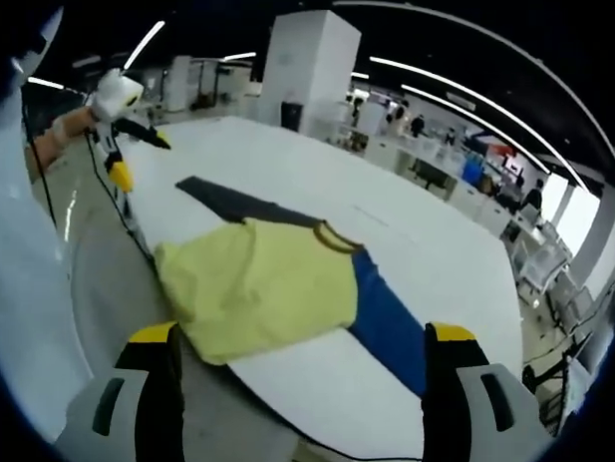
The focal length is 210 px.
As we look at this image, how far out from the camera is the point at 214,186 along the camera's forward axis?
0.604 metres

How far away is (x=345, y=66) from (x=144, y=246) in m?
3.703

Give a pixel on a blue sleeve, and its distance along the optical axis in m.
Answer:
[385, 323], 0.338 m

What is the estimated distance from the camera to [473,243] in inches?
26.81

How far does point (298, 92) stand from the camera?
259.8 centimetres

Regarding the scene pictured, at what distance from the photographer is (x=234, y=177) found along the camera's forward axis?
0.674m

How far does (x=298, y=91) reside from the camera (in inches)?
101.98

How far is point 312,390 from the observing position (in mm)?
230

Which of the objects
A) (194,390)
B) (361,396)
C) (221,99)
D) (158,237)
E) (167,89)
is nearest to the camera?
(194,390)

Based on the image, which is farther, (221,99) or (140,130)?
(221,99)

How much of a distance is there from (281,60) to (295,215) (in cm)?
329.9

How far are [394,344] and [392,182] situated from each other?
84.4 cm

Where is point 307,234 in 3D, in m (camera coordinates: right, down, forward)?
(0.000, 0.009, 0.498)

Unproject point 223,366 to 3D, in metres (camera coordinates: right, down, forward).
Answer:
(-0.116, 0.190, 0.234)

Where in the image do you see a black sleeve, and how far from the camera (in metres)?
[235, 202], 0.552 metres

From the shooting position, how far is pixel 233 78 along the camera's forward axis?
5989 millimetres

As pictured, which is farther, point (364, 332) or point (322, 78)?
point (322, 78)

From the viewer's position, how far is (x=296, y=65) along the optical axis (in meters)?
2.416

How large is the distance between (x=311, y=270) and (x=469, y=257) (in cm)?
59.8
